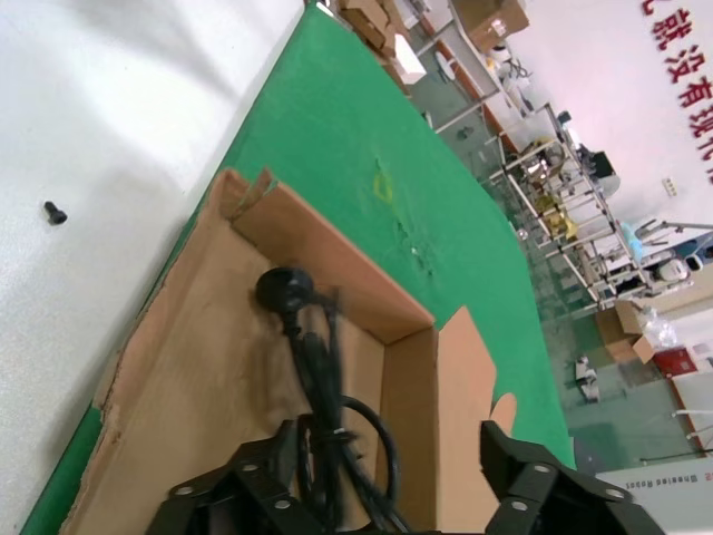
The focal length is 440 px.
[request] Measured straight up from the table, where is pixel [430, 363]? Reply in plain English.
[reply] Its height is 0.045 m.
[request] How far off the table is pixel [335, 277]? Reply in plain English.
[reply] It's 0.026 m up.
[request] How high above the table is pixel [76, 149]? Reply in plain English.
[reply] It's 0.000 m up.
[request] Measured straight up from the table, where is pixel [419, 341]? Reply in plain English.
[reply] It's 0.035 m up.
